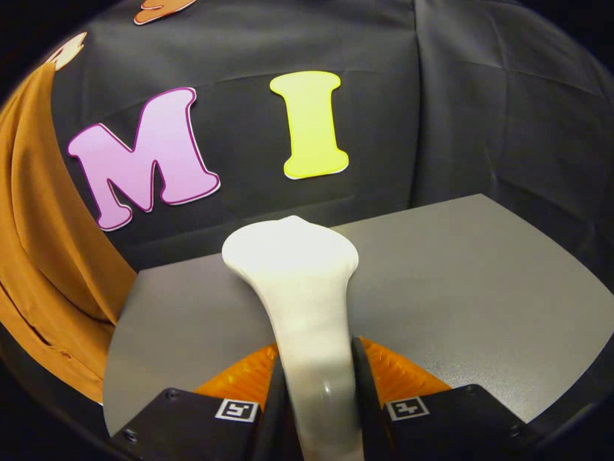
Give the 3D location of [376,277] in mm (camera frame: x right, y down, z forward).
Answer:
(62, 48, 208)

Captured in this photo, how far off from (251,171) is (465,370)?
1.984ft

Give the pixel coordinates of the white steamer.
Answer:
(303, 297)

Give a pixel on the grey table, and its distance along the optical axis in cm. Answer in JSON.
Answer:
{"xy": [475, 282], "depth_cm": 18.0}

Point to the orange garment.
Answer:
(39, 259)

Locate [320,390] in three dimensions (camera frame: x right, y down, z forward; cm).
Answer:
(0.5, 8.9, 9.5)

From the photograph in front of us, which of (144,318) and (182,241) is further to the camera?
(182,241)

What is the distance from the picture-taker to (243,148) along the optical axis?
551mm

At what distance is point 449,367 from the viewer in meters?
0.120

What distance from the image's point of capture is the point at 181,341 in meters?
0.175

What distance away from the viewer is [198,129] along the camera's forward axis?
1.611 feet

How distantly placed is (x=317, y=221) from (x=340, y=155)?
9.03 inches

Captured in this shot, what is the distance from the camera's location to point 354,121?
57.9cm

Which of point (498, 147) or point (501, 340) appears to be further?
point (498, 147)

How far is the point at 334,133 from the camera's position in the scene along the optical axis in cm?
58.8

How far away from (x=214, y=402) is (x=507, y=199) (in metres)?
0.762

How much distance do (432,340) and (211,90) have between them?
63.7 centimetres

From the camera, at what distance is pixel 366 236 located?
0.865 ft

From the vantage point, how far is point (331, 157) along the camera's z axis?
62.5cm

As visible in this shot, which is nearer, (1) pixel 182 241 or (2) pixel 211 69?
(2) pixel 211 69
